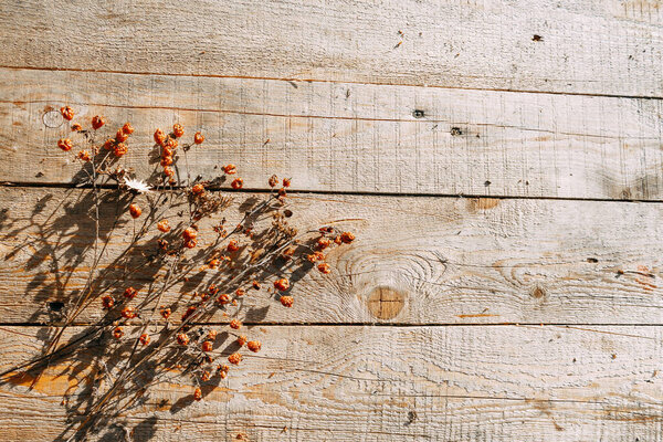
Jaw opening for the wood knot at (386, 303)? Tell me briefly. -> Close to 2.9 cm.
